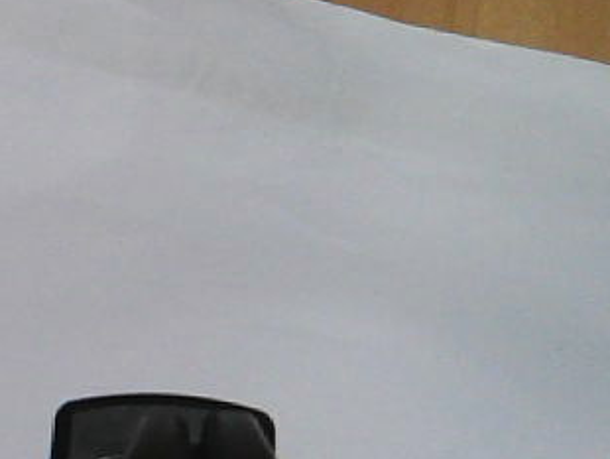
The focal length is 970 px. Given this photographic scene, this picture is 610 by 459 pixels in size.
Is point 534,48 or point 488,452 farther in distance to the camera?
point 534,48

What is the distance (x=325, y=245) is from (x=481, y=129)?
0.182 ft

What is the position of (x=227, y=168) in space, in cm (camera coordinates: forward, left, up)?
(24.7, 2.0, 1.5)

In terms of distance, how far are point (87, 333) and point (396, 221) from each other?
3.14 inches

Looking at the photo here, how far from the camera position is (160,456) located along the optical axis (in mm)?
103

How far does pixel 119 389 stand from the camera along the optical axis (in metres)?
0.211

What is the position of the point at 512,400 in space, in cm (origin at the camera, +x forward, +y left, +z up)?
(21.9, -4.5, -3.8)

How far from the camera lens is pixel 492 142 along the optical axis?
0.845 ft

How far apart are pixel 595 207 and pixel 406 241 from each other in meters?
0.048

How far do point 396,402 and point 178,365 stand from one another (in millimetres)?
49

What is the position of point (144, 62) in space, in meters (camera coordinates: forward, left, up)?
(0.263, 0.044, 0.046)

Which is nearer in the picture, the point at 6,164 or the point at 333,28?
the point at 6,164

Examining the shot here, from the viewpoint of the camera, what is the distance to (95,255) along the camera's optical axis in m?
0.229

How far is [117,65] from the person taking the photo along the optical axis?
10.29 inches

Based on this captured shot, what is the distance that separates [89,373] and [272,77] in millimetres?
99

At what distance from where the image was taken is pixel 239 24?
27.4 cm

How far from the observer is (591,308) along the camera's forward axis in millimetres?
233

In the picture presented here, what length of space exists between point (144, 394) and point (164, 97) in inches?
5.54

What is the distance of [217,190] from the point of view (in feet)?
0.796

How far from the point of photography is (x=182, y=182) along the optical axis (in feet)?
0.797

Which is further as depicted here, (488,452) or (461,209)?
(461,209)
